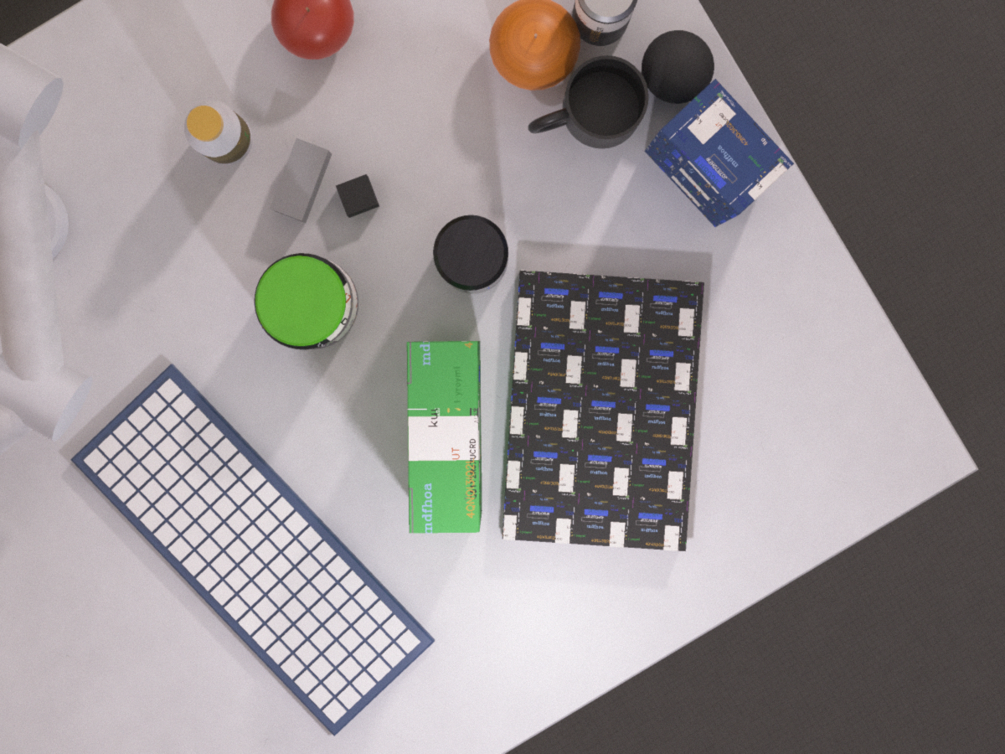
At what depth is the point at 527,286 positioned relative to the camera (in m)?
1.66

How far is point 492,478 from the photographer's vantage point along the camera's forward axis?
169.1cm

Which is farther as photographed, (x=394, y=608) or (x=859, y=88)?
(x=859, y=88)

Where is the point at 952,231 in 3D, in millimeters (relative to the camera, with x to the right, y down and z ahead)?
(586, -189, 2339)

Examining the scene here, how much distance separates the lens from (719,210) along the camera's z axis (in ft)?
5.19

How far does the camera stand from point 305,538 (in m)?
1.68

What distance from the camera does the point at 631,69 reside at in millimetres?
1609

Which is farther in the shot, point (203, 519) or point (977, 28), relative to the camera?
point (977, 28)

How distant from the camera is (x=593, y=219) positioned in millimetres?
1685

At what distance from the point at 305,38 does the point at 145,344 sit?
324 mm

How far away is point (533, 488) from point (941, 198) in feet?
3.05

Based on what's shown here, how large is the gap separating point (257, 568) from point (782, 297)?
55.3 centimetres

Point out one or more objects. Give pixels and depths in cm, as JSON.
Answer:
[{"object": "block", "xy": [301, 180], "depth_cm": 165.0}, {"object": "jar", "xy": [306, 302], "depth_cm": 157.4}]

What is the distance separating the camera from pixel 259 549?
5.496ft

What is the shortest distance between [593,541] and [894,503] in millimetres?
288

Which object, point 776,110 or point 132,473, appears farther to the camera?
point 776,110

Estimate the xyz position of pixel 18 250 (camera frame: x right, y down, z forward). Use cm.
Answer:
(-39.6, -10.3, 147.0)

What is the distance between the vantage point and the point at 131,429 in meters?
1.67
